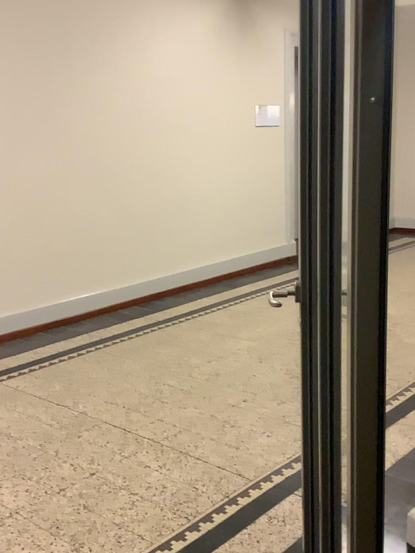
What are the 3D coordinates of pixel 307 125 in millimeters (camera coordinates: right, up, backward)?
(279, 420, -1936)

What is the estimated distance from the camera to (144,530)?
8.86 feet

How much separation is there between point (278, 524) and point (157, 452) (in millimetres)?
839

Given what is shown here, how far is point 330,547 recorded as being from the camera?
2.05 m

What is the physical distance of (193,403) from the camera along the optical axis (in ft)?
13.0

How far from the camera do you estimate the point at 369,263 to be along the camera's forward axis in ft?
4.06

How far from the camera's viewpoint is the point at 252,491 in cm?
298

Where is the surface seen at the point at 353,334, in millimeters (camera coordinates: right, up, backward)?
(267, -107, -1272)

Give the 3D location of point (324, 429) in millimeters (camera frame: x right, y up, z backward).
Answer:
(354, -465, -2108)

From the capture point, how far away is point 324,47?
174 centimetres

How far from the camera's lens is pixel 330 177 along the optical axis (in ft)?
6.06

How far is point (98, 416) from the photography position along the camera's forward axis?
150 inches

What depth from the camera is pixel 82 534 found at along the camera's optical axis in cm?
268
